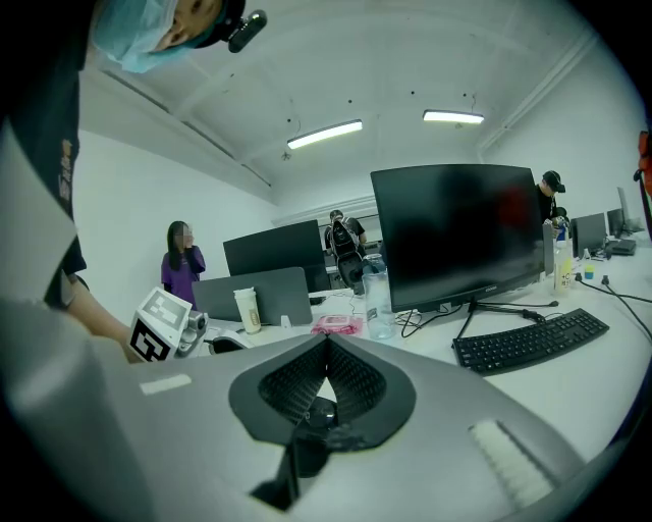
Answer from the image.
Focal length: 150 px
Query: Does the surface at column 335, row 298 appear closer to the camera than the surface at column 444, row 152 in this picture?
Result: yes
Query: Depth of the surface at column 328, row 142 from the viewer in feet?
Result: 9.1 ft
Query: How far is the surface at column 269, row 180 beyond the surface at column 394, row 152 as seen from the camera in feet?
Result: 2.6 ft
Query: How much distance lies between the surface at column 444, row 152 and the surface at column 394, row 152, point to point in feet?
Result: 3.9 ft
Query: Based on this photo, what's the distance between the surface at column 335, row 298 and the surface at column 271, row 224 in feet?
Result: 10.3 ft
Query: What's the range from the camera to the surface at column 271, row 224 in feet?
Result: 11.6 ft
